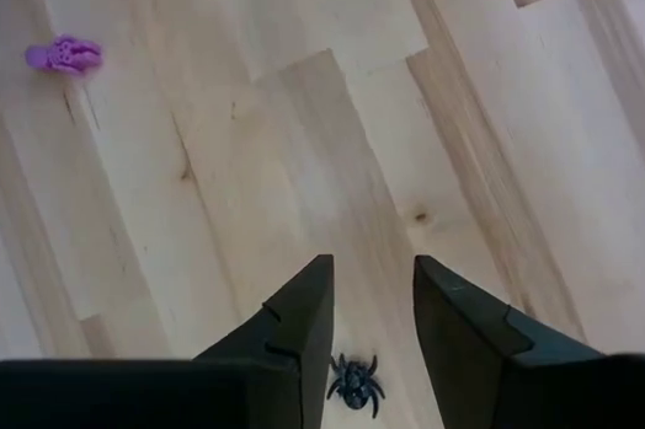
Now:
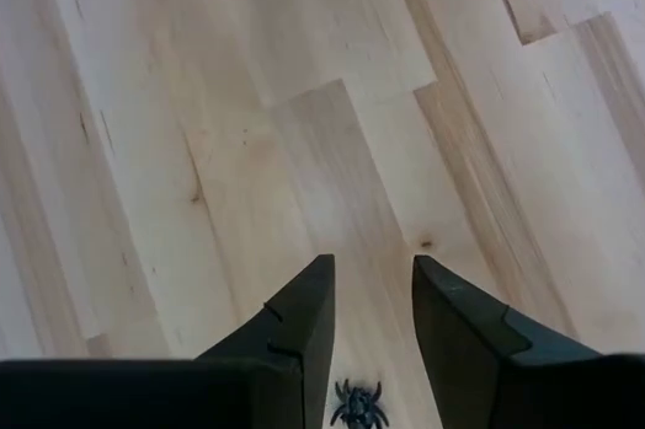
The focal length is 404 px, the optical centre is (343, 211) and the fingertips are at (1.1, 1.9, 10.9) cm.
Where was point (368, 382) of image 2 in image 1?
[364, 356]
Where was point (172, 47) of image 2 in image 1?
[158, 23]
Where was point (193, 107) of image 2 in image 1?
[180, 82]
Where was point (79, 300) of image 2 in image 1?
[72, 282]
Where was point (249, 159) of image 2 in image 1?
[237, 132]
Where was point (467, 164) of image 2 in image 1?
[461, 133]
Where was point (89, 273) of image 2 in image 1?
[80, 254]
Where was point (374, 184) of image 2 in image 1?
[366, 156]
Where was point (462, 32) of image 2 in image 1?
out of view
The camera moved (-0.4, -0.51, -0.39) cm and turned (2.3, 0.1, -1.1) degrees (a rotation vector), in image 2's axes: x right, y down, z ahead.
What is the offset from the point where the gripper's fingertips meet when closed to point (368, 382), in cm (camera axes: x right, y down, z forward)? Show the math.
In image 1: (364, 356)
Lens distortion: small
Without the rotation = (364, 356) rotated by (-2.3, -0.1, 1.1) degrees = (361, 375)
Disparity in x = 361 - 368 = -7 px, too small to triangulate
Depth: about 19.4 cm
Right of the camera = (x - centre x) * depth / focal length = (368 - 343) * 19.4 / 404 = 1.2 cm
Down from the camera = (y - centre y) * depth / focal length = (382 - 211) * 19.4 / 404 = 8.2 cm
From the fingertips = (right, down, depth) - fingertips = (1.2, 8.2, 19.4) - (1.1, 1.9, 10.9) = (0.1, 6.3, 8.5) cm
Between the fingers? no
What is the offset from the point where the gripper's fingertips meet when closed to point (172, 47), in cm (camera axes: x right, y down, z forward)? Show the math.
In image 1: (158, 23)
Lens distortion: small
Without the rotation = (158, 23) rotated by (-2.3, -0.1, 1.1) degrees = (164, 39)
Disparity in x = 164 - 172 = -8 px, too small to triangulate
Depth: about 21.3 cm
Right of the camera: about -9.1 cm
Down from the camera: about -8.8 cm
From the fingertips = (right, down, depth) - fingertips = (-9.1, -8.8, 21.3) - (1.1, 1.9, 10.9) = (-10.2, -10.7, 10.4) cm
Between the fingers? no
